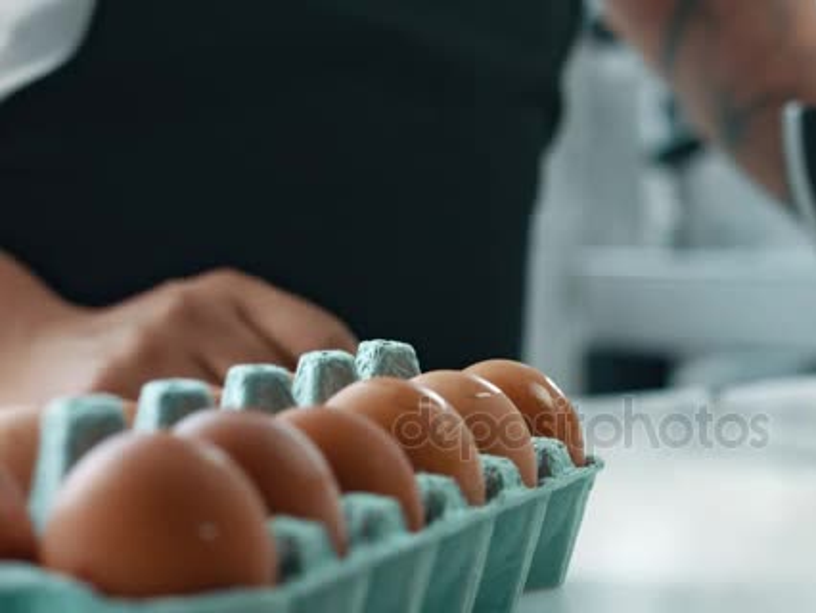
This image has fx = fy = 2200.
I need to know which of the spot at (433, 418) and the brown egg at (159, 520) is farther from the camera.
the spot at (433, 418)
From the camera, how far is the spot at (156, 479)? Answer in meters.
about 0.441 meters
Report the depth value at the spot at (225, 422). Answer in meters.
about 0.471 meters
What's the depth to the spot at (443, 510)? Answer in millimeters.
about 505 millimeters
